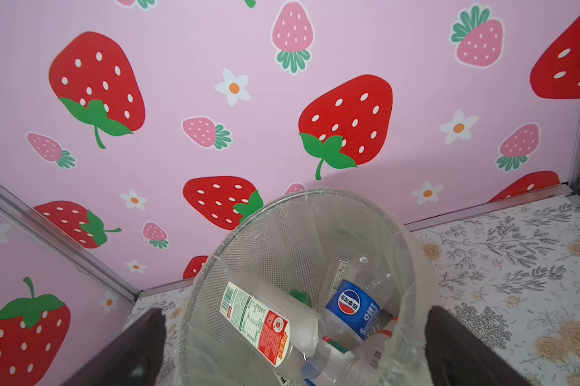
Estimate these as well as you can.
Seen from the wrist camera, the red-and-white labelled bottle at pixel [261, 327] sits off the gripper axis vertically, at 19.3 centimetres down.
To be level with the red-and-white labelled bottle at pixel [261, 327], the gripper must still advance 13.3 centimetres.
The TCP must translate sideways to align with the red-and-white labelled bottle at pixel [261, 327], by 3.6 centimetres left.
